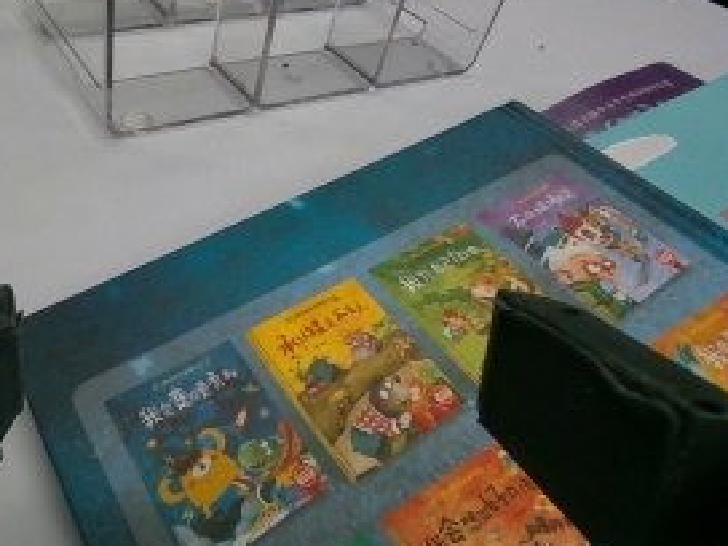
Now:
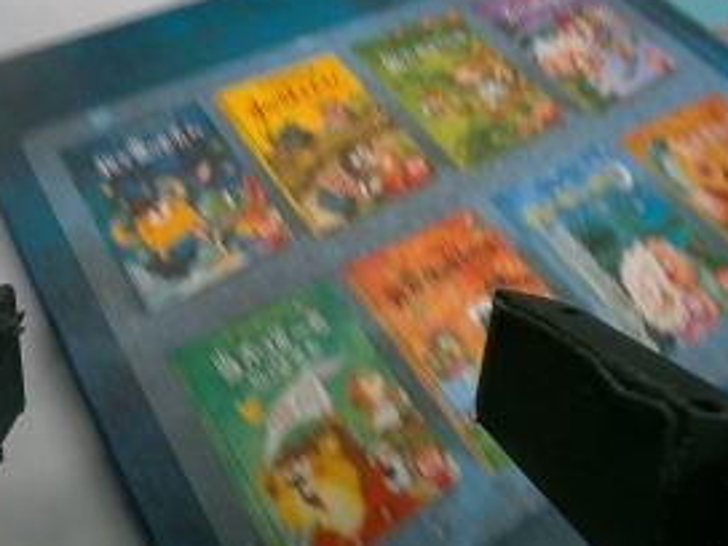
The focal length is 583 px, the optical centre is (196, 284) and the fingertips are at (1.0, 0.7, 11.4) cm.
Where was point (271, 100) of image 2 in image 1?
[299, 334]
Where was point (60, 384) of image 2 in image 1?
out of view
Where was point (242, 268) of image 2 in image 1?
[283, 524]
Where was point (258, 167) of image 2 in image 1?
[292, 409]
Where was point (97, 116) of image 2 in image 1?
[139, 364]
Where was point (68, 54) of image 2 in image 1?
[110, 299]
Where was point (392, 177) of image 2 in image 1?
[421, 411]
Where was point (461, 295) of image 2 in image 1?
[504, 544]
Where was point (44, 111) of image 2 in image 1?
[91, 361]
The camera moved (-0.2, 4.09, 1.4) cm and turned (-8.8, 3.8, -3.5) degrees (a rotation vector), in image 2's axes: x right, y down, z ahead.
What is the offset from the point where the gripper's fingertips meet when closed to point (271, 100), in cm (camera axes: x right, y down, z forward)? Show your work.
Match in image 1: (299, 334)
Lens distortion: small
With the camera's turn undone = (299, 334) rotated by (8.8, -3.8, 3.5) degrees = (259, 249)
Disparity in y = 249 − 100 = 149 px
Pixels from centre = 249 − 284 = -35 px
Depth = (focal length × move down − pixels from centre × move ahead) ÷ disparity = (583 × 4.09 − (-35) × 1.4) ÷ 149 = (2384.47 − (-49)) ÷ 149 = 2433.47 ÷ 149 = 16.3 cm
Right of the camera = (x − centre x) × depth ÷ focal length = (271 − 196) × 16.3 ÷ 583 = 2.1 cm
Down from the camera = (y − centre y) × depth ÷ focal length = (100 − 284) × 16.3 ÷ 583 = -5.1 cm
From the fingertips = (right, down, depth) − fingertips = (2.1, -5.1, 16.3) − (1.0, 0.7, 11.4) = (1.1, -5.8, 4.9) cm
Would the fingertips close on that exact spot? no
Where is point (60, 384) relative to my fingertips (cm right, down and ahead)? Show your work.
Match in image 1: out of view, so can't triangulate
Depth by eye ≈ 12.9 cm
Right of the camera = (x − centre x) × depth ÷ focal length = (60 − 196) × 12.9 ÷ 583 = -3.0 cm
Down from the camera = (y − centre y) × depth ÷ focal length = (384 − 284) × 12.9 ÷ 583 = 2.2 cm
From the fingertips = (right, down, depth) − fingertips = (-3.0, 2.2, 12.9) − (1.0, 0.7, 11.4) = (-4.0, 1.5, 1.5) cm
Would the fingertips close on that exact spot? no
